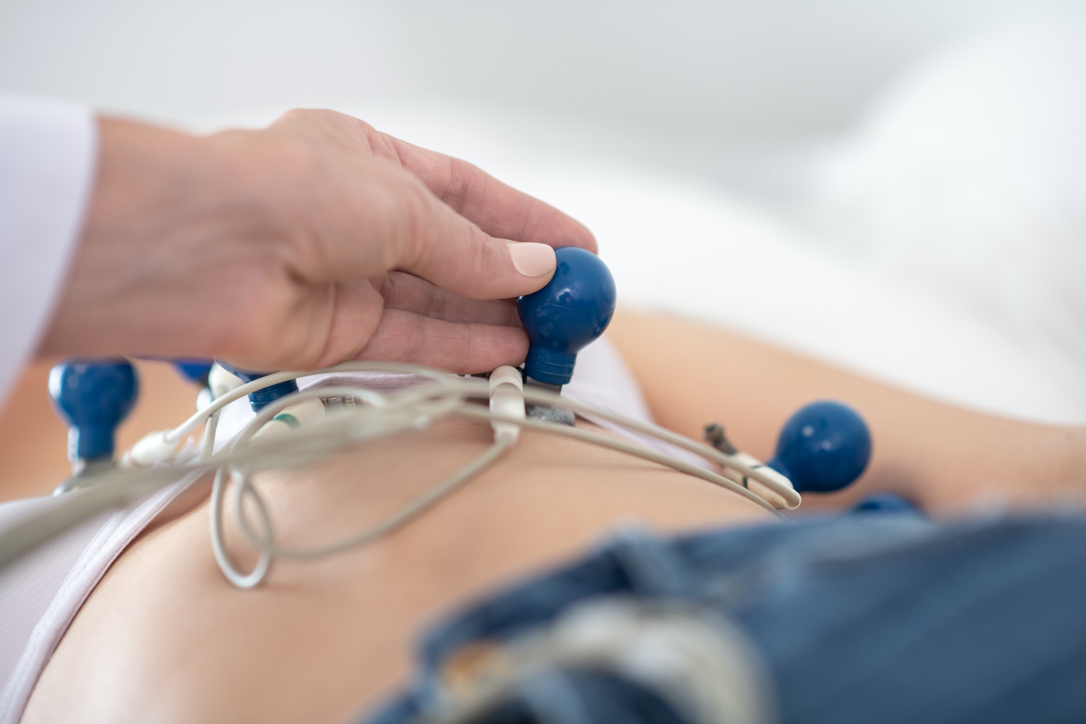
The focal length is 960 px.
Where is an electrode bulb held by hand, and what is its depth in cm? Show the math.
Pixel: (564, 323)
Endpoints: (536, 419), (584, 251)
Span in pixels = sqrt((584 - 536)**2 + (419 - 251)**2) = 175 px
Real span ~ 5.1 cm
Distance = focal length * real span / span in pixels = 960 * 5.1 / 175 = 28.0 cm
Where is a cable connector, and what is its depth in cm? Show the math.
Pixel: (506, 402)
Endpoints: (506, 364), (507, 442)
Span in pixels = sqrt((507 - 506)**2 + (442 - 364)**2) = 78 px
Real span ~ 2.1 cm
Distance = focal length * real span / span in pixels = 960 * 2.1 / 78 = 25.8 cm
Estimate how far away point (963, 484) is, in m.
0.357
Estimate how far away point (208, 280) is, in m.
0.231
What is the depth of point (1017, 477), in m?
0.349
